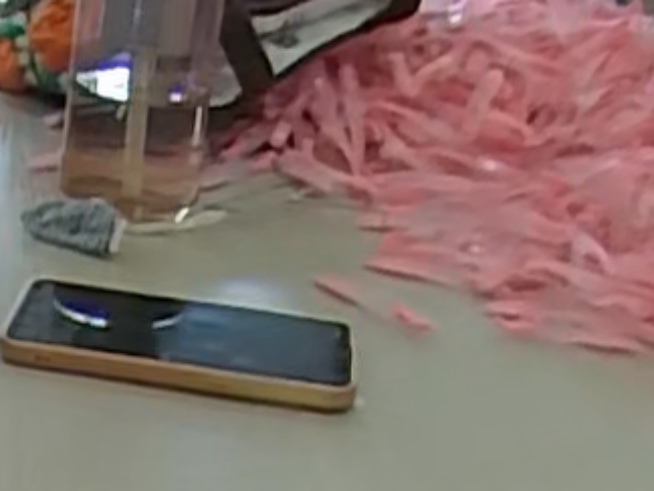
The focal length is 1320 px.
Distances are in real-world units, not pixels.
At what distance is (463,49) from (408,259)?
25.5 cm

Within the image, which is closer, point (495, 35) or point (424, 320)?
point (424, 320)

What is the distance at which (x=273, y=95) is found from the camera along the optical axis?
87.5cm

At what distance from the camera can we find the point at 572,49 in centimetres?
96.1

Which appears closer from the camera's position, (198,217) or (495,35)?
(198,217)

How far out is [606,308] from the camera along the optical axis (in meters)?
0.703

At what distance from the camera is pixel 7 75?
893 millimetres

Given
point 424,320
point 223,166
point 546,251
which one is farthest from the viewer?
point 223,166

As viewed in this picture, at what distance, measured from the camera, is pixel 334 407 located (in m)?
0.571

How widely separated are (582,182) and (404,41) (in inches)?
8.16

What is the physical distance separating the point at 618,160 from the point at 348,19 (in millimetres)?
228

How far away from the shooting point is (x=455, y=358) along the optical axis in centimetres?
65.2

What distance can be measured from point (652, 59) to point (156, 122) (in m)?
0.374

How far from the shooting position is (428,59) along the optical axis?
962 millimetres

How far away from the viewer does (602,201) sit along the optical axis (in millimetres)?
785

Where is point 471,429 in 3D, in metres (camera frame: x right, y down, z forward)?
(0.062, 0.080, 0.579)

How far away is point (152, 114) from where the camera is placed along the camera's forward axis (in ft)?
2.476

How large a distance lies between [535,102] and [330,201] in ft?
0.667

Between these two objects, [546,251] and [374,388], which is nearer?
[374,388]

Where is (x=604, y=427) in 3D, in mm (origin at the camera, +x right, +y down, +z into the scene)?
(124, 82, 603)

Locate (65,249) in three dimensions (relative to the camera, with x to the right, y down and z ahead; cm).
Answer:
(-13.4, 0.2, 67.2)

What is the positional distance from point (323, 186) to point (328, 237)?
0.192ft

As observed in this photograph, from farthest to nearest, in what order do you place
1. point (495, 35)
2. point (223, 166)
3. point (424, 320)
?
point (495, 35)
point (223, 166)
point (424, 320)
